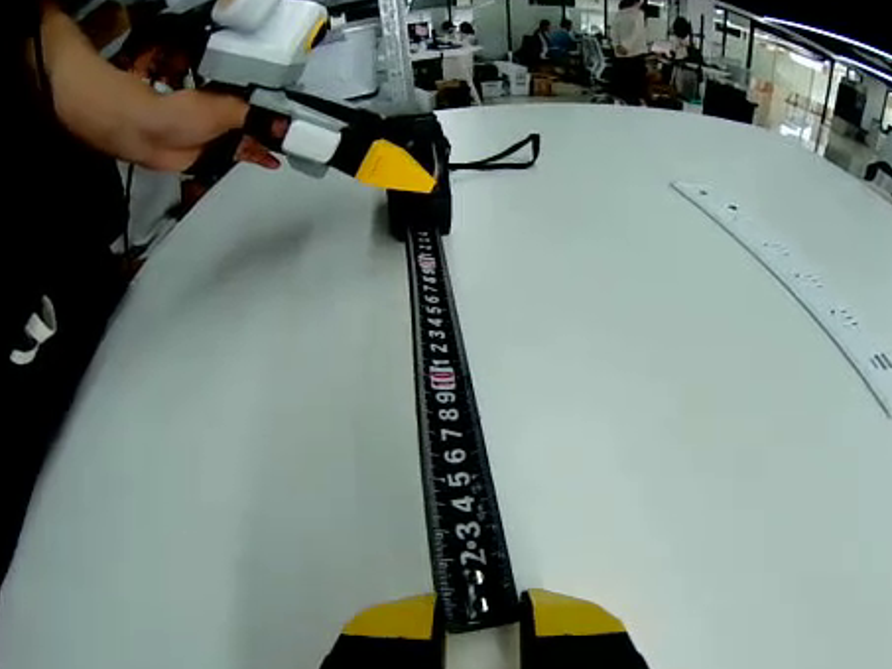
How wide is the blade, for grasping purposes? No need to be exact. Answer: Roughly 24 millimeters
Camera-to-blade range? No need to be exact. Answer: Roughly 167 millimeters
